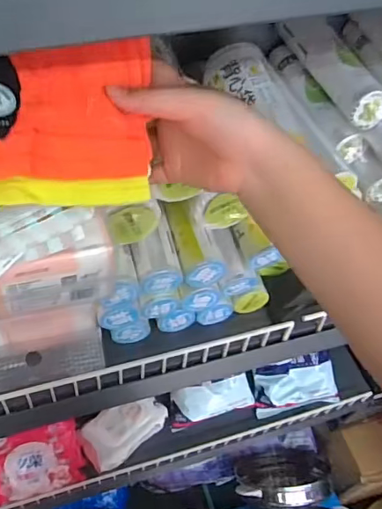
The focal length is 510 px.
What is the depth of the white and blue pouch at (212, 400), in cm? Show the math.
Edges: (171, 411), (251, 388)
Physical size ≈ 15.8 cm
Size in the image = √((251 - 171)² + (411 - 388)²) = 83 px
Distance from the camera = focal length · physical size / size in the image = 510 · 15.8 / 83 = 97.1 cm
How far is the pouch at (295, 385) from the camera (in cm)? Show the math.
Edges: (254, 393), (334, 374)
Physical size ≈ 16.0 cm
Size in the image = √((334 - 254)² + (393 - 374)²) = 82 px
Distance from the camera = focal length · physical size / size in the image = 510 · 16.0 / 82 = 99.5 cm
